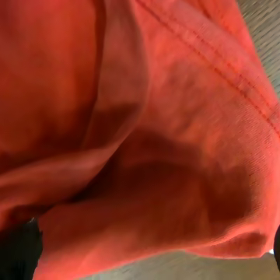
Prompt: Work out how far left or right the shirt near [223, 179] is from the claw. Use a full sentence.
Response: To be in line with the shirt near [223, 179], the fingertips should slide 36 mm to the right.

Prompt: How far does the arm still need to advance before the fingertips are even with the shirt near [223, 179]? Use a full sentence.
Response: The approach-axis offset between the TCP and the shirt near [223, 179] is 48 mm.

